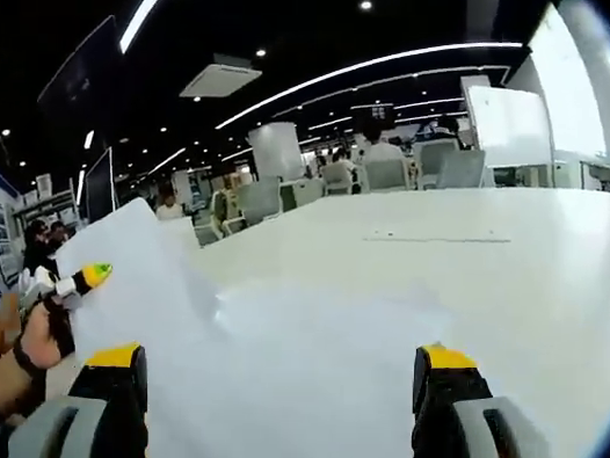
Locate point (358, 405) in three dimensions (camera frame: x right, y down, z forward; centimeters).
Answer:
(4.1, 12.2, 13.6)

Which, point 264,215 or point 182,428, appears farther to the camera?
point 264,215

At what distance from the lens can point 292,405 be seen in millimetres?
146

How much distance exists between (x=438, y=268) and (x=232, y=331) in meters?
0.28

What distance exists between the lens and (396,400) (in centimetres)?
13.1

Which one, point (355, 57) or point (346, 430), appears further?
point (355, 57)

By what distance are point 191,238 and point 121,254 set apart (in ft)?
6.10

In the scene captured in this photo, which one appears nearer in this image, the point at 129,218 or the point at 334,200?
the point at 129,218

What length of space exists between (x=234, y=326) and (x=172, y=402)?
128 mm

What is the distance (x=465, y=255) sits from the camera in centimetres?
31.4

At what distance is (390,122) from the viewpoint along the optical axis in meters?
2.83

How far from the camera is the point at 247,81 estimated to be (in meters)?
3.21

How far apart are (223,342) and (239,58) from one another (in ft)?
12.13

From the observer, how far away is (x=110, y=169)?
56.4 cm

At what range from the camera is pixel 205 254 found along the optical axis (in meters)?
0.63

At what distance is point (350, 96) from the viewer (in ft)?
17.25

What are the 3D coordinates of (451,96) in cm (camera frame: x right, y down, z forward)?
(397.2, -350.7, 492.1)
